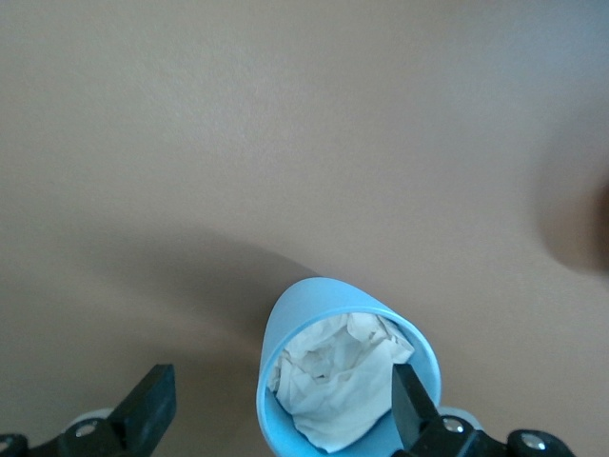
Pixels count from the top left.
From where the camera stands, is the paper-stuffed cup near column 346, row 382 or the surface at column 176, row 77 closer?
Answer: paper-stuffed cup near column 346, row 382
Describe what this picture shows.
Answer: A light blue cup with crumpled white material inside sits near two black gripper fingers against a plain beige surface, with a blurry dark reddish-brown spot at the right edge.
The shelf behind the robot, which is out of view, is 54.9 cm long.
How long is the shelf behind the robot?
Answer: The shelf behind the robot is 54.9 cm long.
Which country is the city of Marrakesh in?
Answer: Morocco
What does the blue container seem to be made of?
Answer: It seems to be made of plastic.
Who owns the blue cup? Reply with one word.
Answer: Unknown
Need depth of the surface at column 484, row 278 from the camera. Measure in cm. Leave out the unit.
Answer: 27.4
